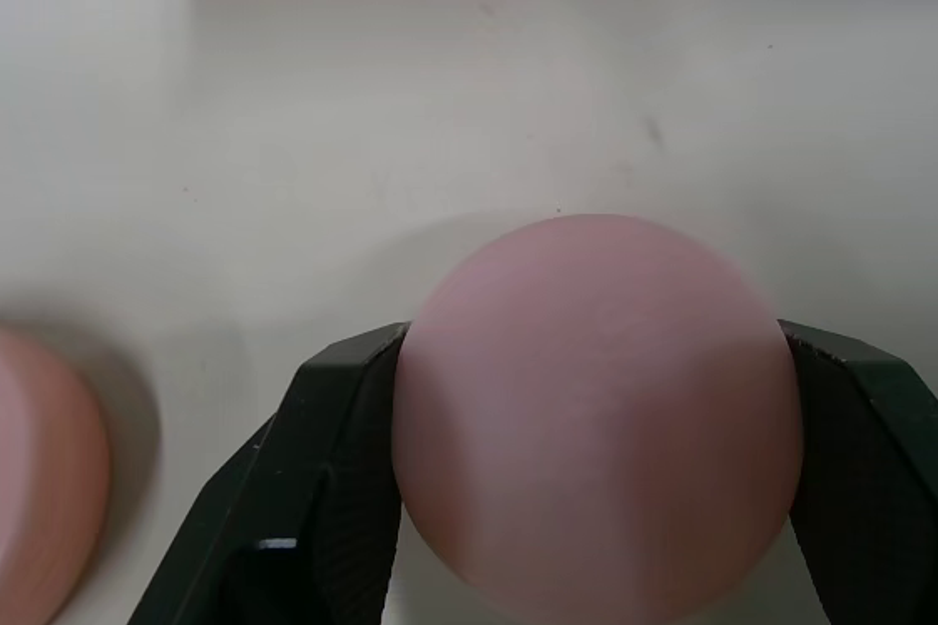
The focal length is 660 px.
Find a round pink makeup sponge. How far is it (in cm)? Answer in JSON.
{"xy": [599, 421], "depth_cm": 7.9}
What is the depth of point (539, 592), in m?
0.076
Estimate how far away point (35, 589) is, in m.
0.089
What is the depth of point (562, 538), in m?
0.076
